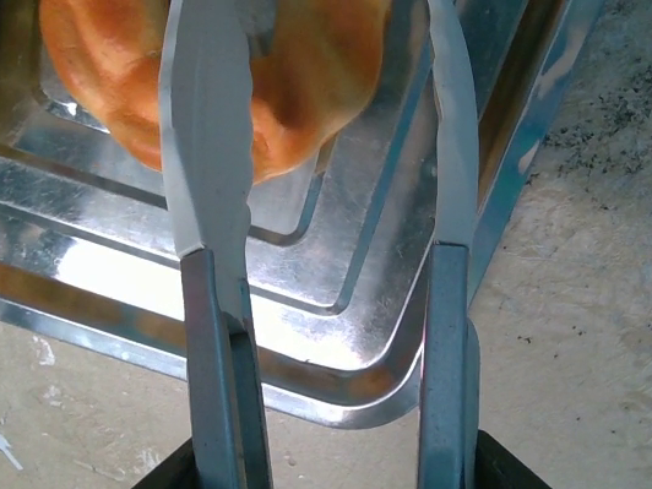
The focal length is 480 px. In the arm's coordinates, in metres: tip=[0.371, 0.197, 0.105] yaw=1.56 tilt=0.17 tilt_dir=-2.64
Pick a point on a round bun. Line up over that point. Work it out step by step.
Round bun: pixel (316, 76)
Where the gripper would land: (361, 295)
Error right in the picture ≈ -0.012 m
Error up in the picture ≈ 0.076 m
Picture right, in the arm's axes = (cos(yaw), sin(yaw)) = (cos(1.56), sin(1.56)) = (0.011, 1.000)
Picture up, in the arm's axes = (-sin(yaw), cos(yaw)) = (-1.000, 0.011)
Move = error right × picture right + error up × picture up = -0.012 × (0.011, 1.000) + 0.076 × (-1.000, 0.011) = (-0.076, -0.011) m
New position = tip + move = (0.371, 0.197) + (-0.076, -0.011) = (0.295, 0.186) m
Distance to move = √((-0.076)² + (-0.011)²) = 0.077 m
Lined up to begin with (within 0.02 m)? 0.077 ≥ 0.02, so no
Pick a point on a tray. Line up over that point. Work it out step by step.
Tray: pixel (58, 248)
Where the gripper would land: (361, 295)
Error right in the picture ≈ -0.122 m
Error up in the picture ≈ 0.018 m
Picture right, in the arm's axes = (cos(yaw), sin(yaw)) = (cos(1.56), sin(1.56)) = (0.011, 1.000)
Picture up, in the arm's axes = (-sin(yaw), cos(yaw)) = (-1.000, 0.011)
Move = error right × picture right + error up × picture up = -0.122 × (0.011, 1.000) + 0.018 × (-1.000, 0.011) = (-0.019, -0.122) m
New position = tip + move = (0.371, 0.197) + (-0.019, -0.122) = (0.352, 0.075) m
Distance to move = √((-0.019)² + (-0.122)²) = 0.123 m
Lined up to begin with (within 0.02 m)? 0.123 ≥ 0.02, so no
